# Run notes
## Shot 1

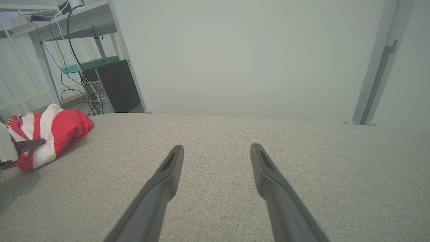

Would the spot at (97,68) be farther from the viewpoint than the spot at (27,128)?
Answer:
yes
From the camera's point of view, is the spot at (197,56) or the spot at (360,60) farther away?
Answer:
the spot at (197,56)
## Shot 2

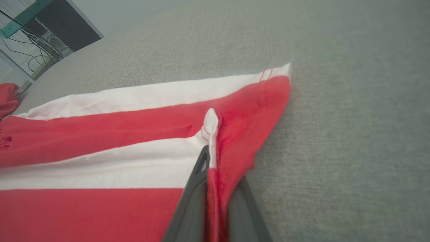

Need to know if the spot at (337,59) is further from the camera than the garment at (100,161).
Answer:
no
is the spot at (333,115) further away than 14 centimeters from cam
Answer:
no
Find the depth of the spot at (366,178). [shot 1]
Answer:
20.3 centimeters
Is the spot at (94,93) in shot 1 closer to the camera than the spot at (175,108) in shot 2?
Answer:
no
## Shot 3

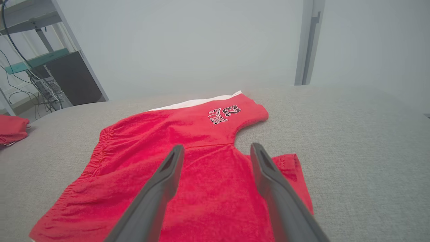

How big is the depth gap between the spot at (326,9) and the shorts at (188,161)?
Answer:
30.4 centimeters
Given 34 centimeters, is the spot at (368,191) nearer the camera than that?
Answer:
yes
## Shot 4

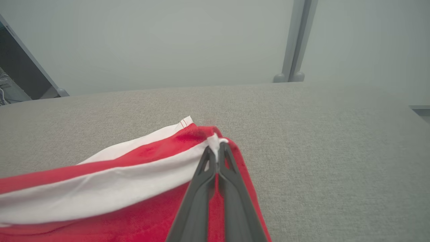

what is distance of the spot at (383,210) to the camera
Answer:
15.0 centimeters
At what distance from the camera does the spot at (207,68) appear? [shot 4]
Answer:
60.3 centimeters
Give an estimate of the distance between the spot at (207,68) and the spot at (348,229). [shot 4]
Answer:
58.4 centimeters
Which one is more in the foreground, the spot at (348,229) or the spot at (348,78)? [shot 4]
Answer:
the spot at (348,229)
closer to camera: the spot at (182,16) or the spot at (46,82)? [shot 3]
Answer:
the spot at (182,16)
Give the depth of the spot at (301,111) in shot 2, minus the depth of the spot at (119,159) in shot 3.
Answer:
-14.3 centimeters
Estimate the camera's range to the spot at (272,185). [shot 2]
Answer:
8.3 centimeters
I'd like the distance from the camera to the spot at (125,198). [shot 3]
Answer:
20.0 centimeters
